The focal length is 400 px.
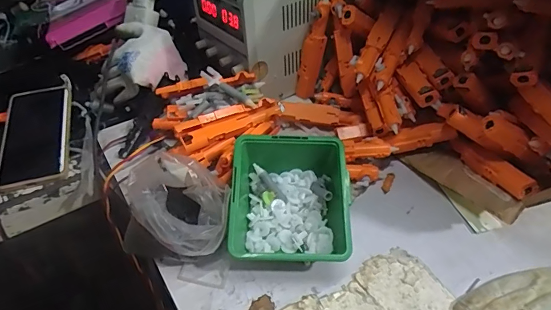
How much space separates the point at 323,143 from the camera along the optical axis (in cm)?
40.5

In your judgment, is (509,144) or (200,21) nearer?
(509,144)

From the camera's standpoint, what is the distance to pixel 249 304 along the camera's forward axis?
1.175 feet

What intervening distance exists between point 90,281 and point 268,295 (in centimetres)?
65.5

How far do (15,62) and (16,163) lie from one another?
0.526ft

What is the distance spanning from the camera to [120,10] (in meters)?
0.598

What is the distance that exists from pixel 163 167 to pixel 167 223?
52 millimetres

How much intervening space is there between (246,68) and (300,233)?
0.206 metres

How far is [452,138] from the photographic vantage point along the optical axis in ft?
1.486

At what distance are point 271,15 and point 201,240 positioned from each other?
0.259 m

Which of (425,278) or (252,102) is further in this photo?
(252,102)

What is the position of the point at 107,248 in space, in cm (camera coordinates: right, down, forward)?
(-35.7, 19.8, 85.1)

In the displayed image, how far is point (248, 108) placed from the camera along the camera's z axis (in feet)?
1.487

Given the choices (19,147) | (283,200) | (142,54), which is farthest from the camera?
(19,147)

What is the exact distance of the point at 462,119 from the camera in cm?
41.3

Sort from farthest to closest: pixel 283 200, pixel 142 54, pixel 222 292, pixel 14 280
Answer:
pixel 14 280, pixel 142 54, pixel 283 200, pixel 222 292

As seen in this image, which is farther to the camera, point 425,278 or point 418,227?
point 418,227

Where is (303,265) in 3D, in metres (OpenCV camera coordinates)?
(0.027, 0.105, 0.382)

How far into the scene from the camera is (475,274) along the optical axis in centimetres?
37.8

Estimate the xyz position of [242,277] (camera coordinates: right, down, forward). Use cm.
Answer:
(-3.1, 11.4, 37.4)

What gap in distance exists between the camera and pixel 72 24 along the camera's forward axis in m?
0.601

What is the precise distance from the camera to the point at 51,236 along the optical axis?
79.5cm

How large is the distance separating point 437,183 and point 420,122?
71 millimetres
